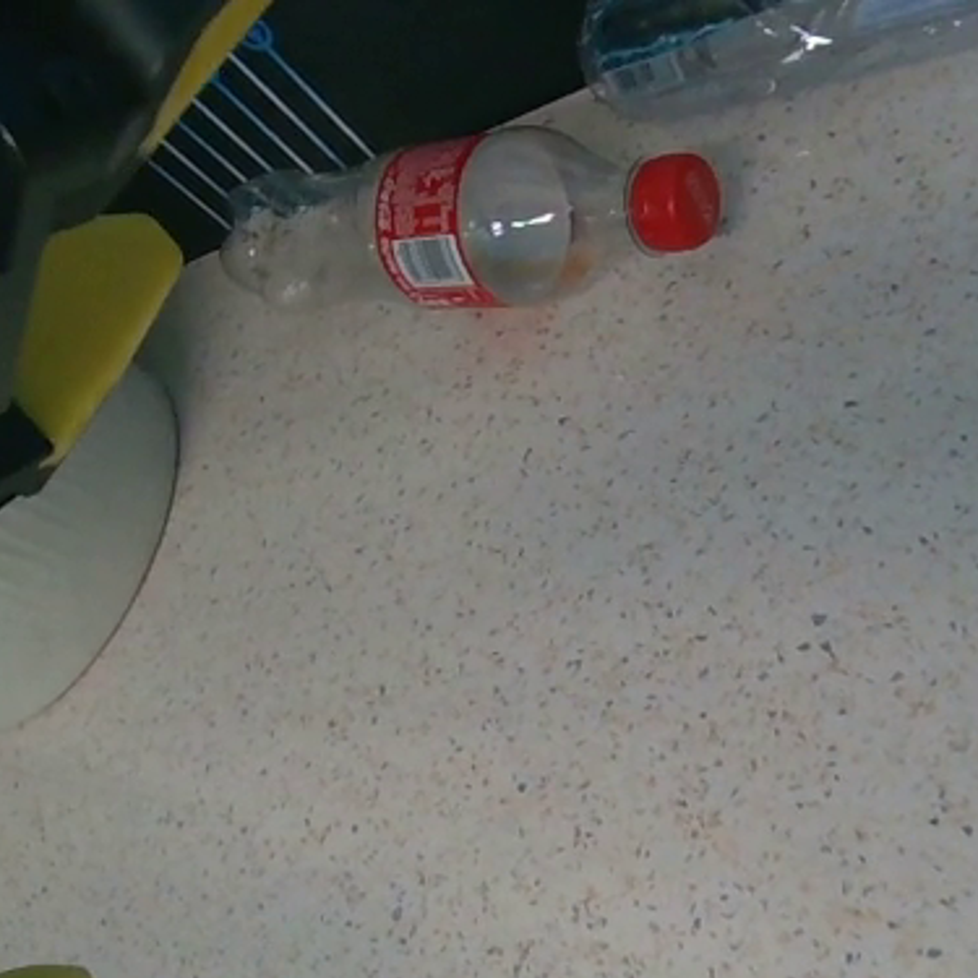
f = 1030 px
In reality, the bottle @ column 509, row 215 is 5.8 cm wide.
From the image, the width of the red cap @ column 671, row 189 is estimated at 3.1 cm.
As the crow flies, the red cap @ column 671, row 189 to the bottle @ column 509, row 215 is 6.3 cm.
